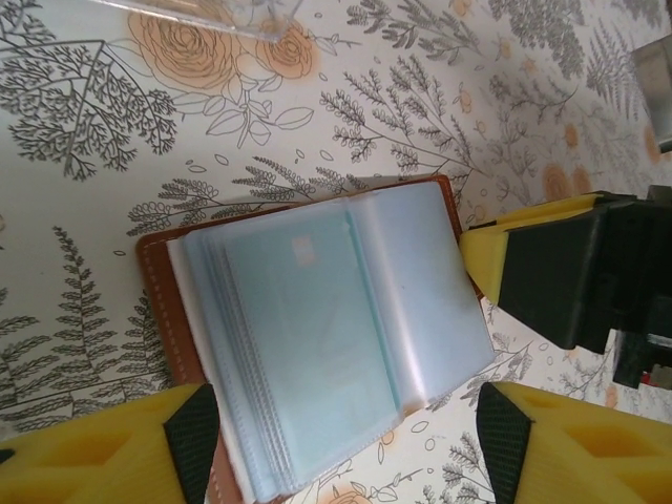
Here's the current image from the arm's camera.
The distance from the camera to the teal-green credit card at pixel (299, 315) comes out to 14.6 centimeters.
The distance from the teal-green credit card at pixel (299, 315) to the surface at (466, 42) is 20.7 centimeters.
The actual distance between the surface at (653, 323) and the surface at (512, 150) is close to 15.7 centimeters.
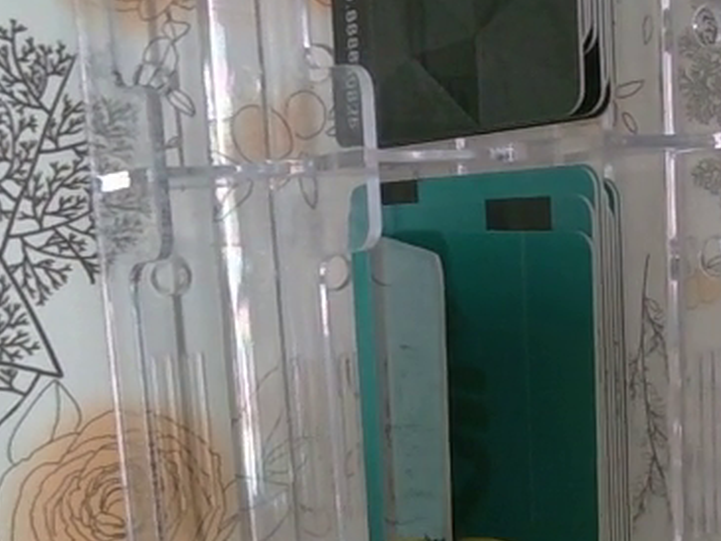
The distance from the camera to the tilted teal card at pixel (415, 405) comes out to 10.6 centimeters.
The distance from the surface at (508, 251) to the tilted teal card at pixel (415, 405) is 2.5 centimeters.
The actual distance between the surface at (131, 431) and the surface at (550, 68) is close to 10.2 centimeters.
